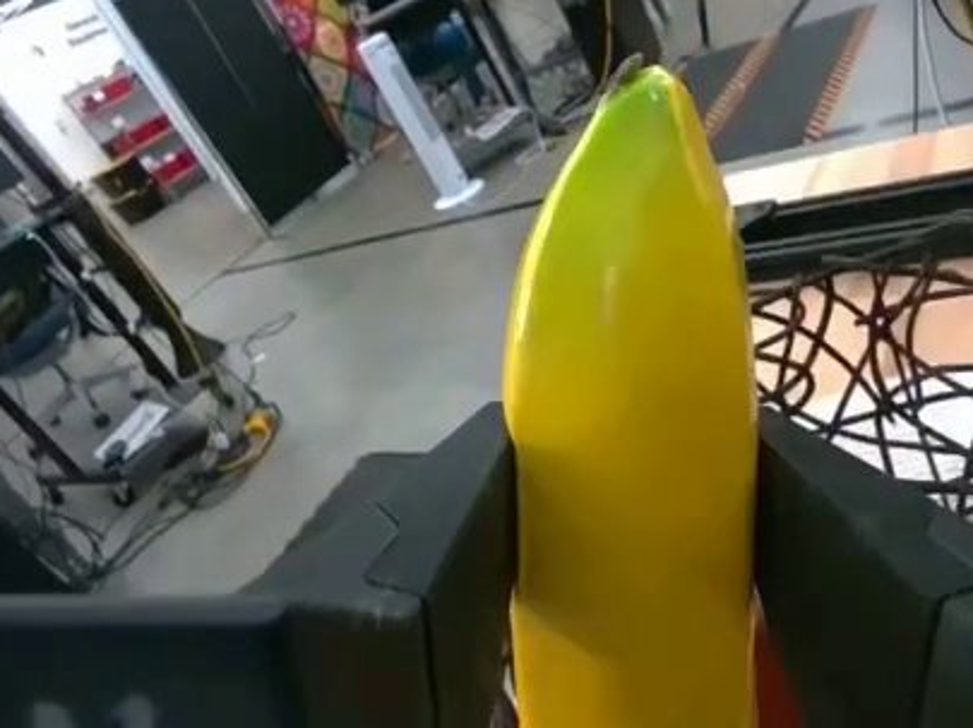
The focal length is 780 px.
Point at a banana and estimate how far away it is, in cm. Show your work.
Location: (630, 416)
Endpoints: (503, 396), (755, 396)
Size in pixels = 755 - 503 = 252 px
Physical size ≈ 2.9 cm
Distance = focal length * physical size / size in pixels = 780 * 2.9 / 252 = 9.0 cm
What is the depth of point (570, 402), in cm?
8.6
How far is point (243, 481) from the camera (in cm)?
254.9
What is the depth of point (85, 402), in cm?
350.5
